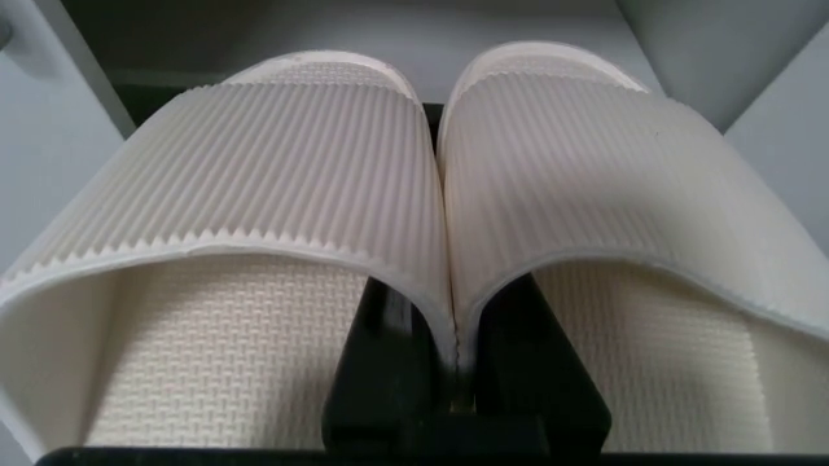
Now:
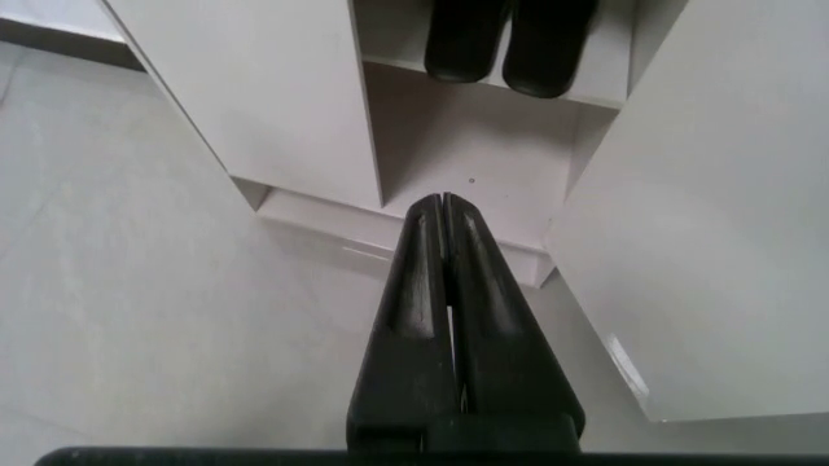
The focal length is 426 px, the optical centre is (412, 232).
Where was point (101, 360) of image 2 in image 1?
out of view
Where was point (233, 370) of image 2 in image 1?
out of view
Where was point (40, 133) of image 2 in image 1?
out of view
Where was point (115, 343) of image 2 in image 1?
out of view
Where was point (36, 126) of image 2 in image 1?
out of view
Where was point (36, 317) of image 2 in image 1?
out of view
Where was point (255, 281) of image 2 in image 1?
out of view
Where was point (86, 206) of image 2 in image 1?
out of view
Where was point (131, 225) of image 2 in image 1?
out of view
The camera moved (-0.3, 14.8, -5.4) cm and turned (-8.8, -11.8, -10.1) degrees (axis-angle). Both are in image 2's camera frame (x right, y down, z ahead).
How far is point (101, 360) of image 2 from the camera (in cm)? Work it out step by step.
In image 1: out of view, so can't triangulate
Estimated depth: about 76.1 cm
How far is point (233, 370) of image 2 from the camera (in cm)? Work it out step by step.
In image 1: out of view, so can't triangulate
Estimated depth: about 74.2 cm
